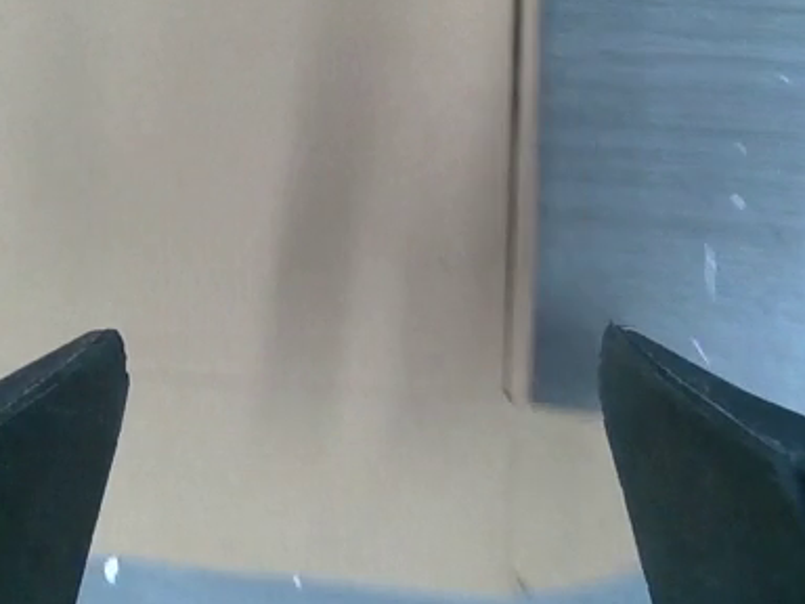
The cardboard at (147, 55), left of the hand or right of it? Format: JSON
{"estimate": "left"}
Along the line the hand is pointing, how far ahead of the fingertips does the cardboard at (147, 55) lie? I need it in centimetres. Format: JSON
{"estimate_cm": 11.8}
